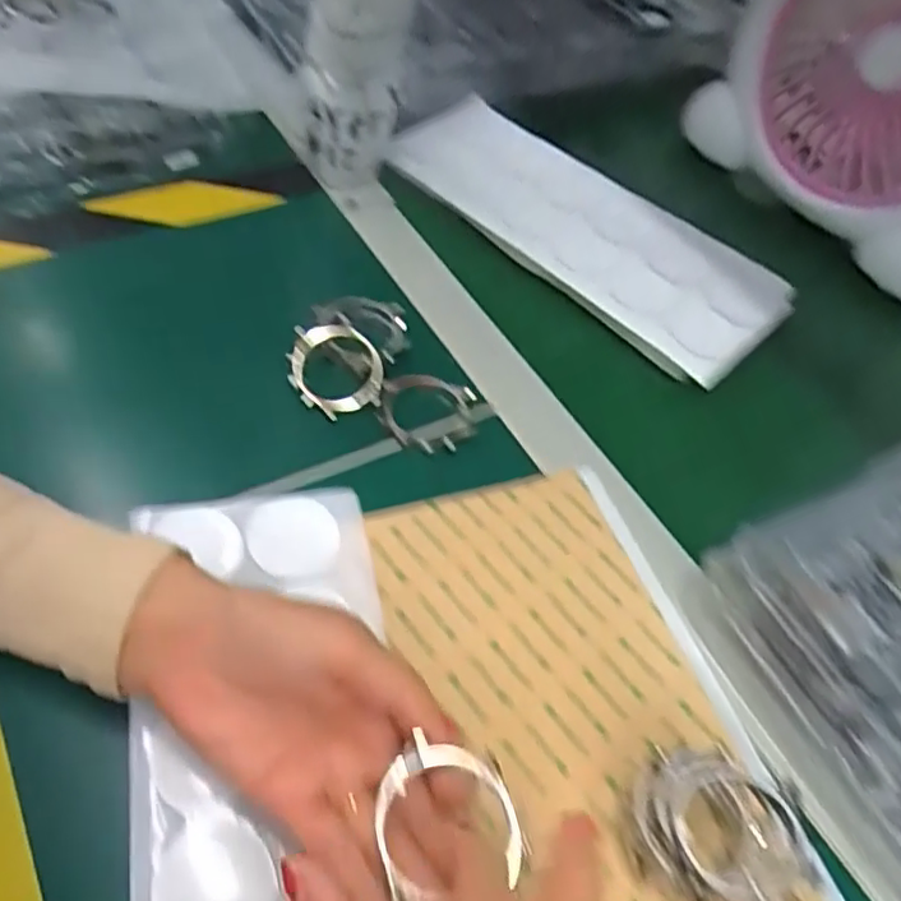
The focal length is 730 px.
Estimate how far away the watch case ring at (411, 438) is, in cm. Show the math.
Edges: (378, 402), (476, 402)
Physical size ≈ 5.4 cm
Apparent size = 476 − 378 = 98 px
Distance from the camera = focal length × physical size / apparent size = 730 × 5.4 / 98 = 40.2 cm
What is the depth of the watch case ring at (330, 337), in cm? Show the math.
Edges: (333, 322), (333, 421)
Physical size ≈ 5.5 cm
Apparent size = 421 − 322 = 99 px
Distance from the camera = focal length × physical size / apparent size = 730 × 5.5 / 99 = 40.6 cm
